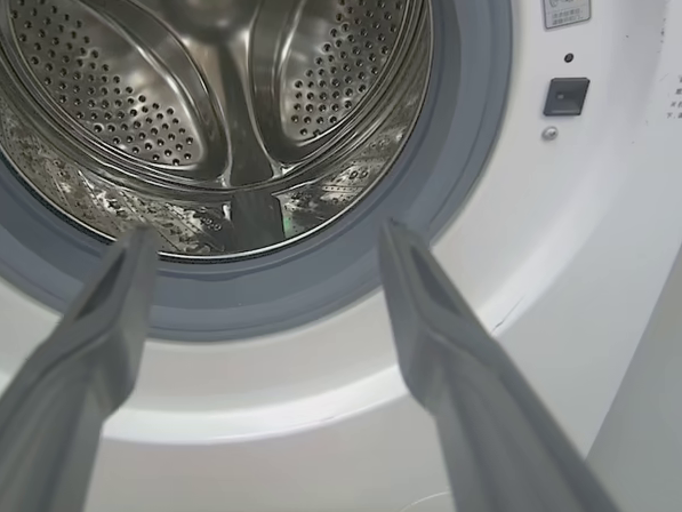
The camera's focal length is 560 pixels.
[request] Which one is deeper in the image, point (359, 495) or point (232, 368)?
[A] point (232, 368)
[B] point (359, 495)
[reply] B
[request] what depth is the white washing machine @ (615, 190) at
[A] 34.5 centimeters
[B] 50.2 centimeters
[C] 23.7 centimeters
[D] 73.0 centimeters
[reply] A
[request] Figure out the depth difference between point (181, 180) and the closer point (186, 460)
[A] 44.1 centimeters
[B] 30.5 centimeters
[reply] B
[request] What depth would a depth sensor at the camera report for point (386, 110)?
[A] 37.5 centimeters
[B] 69.6 centimeters
[reply] B
[request] In the actual world, point (491, 150) is how far from the white washing machine @ (615, 190)?
[A] 7.6 centimeters
[B] 3.6 centimeters
[reply] A
[request] What distance separates point (491, 150) from the camera?
[A] 19.7 centimeters
[B] 34.2 centimeters
[C] 59.2 centimeters
[D] 11.4 centimeters
[reply] B
[request] Where along the depth axis is point (663, 213), counting from the camera?
[A] 10.5 centimeters
[B] 36.1 centimeters
[C] 5.7 centimeters
[D] 19.5 centimeters
[reply] B
